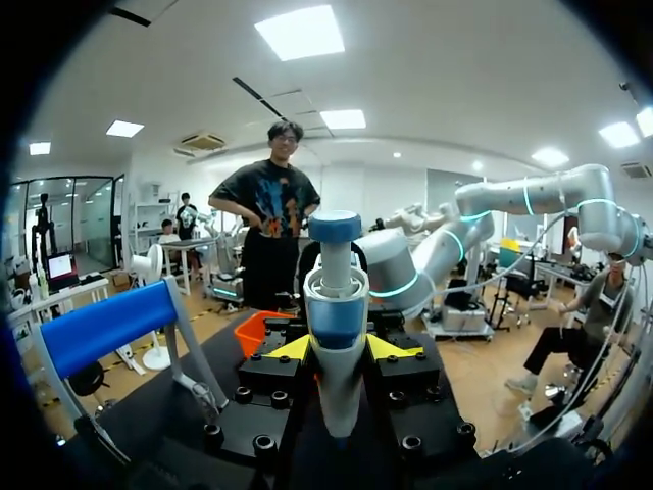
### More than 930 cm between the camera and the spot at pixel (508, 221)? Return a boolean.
false

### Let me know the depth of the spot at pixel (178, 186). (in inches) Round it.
155 in

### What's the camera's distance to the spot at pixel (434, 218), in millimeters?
1571 mm

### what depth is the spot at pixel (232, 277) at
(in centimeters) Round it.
265 cm

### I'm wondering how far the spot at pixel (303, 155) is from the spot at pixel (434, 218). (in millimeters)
3765 mm

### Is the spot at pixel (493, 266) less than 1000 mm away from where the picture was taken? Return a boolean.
false

